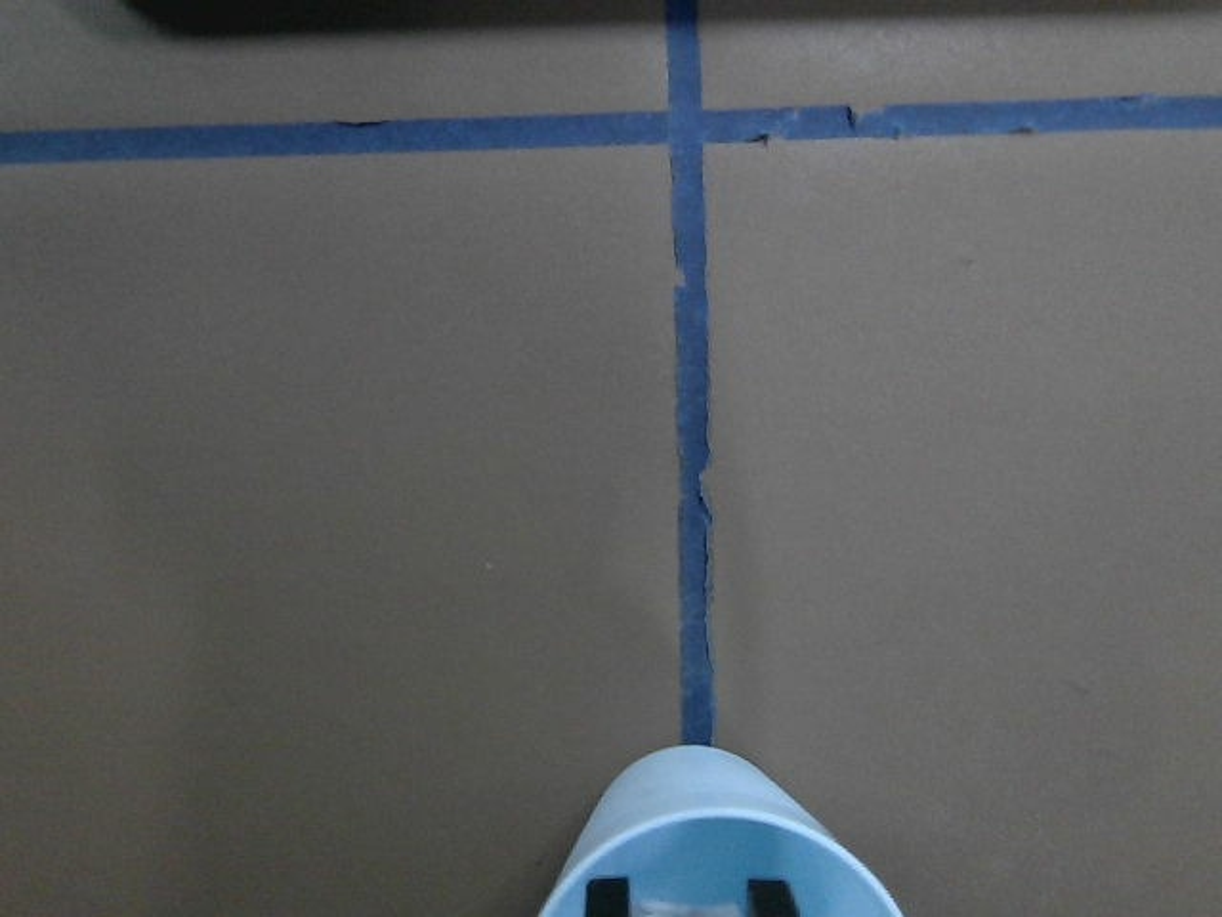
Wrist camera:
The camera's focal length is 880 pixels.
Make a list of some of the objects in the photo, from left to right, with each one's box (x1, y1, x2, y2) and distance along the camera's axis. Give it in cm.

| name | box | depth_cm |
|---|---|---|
| blue tape | [0, 113, 668, 164] | 25.7 |
| blue tape | [666, 0, 716, 745] | 25.7 |
| blue tape | [705, 96, 1222, 143] | 25.5 |

